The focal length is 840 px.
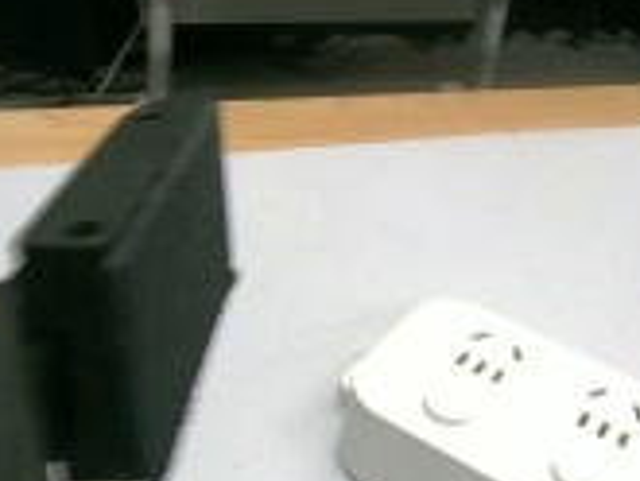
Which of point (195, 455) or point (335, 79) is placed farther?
point (335, 79)

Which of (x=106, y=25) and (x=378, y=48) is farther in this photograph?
(x=378, y=48)

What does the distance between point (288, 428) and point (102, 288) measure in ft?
0.705

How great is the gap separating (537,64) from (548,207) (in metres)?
2.228

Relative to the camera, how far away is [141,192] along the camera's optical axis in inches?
3.44

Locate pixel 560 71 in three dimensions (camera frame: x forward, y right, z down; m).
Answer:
(2.497, 0.738, -0.517)

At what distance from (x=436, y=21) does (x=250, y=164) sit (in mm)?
1724

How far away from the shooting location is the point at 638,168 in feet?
1.546

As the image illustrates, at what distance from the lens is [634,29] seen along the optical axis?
9.206 feet

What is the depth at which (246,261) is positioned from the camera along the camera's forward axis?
362 millimetres

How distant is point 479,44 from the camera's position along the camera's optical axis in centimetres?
201.0

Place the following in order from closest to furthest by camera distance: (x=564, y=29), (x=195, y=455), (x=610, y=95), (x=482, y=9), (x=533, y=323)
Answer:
(x=195, y=455), (x=533, y=323), (x=610, y=95), (x=482, y=9), (x=564, y=29)

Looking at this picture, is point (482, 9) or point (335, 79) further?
point (335, 79)

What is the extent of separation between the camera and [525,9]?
8.747ft

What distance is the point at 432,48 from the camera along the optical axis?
2.428m

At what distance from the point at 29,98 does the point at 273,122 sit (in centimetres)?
157.4

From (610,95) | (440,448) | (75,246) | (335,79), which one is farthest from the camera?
(335,79)

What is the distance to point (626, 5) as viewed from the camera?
2.747 m

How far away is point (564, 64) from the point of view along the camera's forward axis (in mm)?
2549

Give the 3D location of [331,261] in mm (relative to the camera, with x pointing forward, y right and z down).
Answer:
(369, 6, 9)

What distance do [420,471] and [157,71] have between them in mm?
1652

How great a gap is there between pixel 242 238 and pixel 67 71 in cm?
175.7

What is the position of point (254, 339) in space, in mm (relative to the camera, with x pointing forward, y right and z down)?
(322, -24, 36)
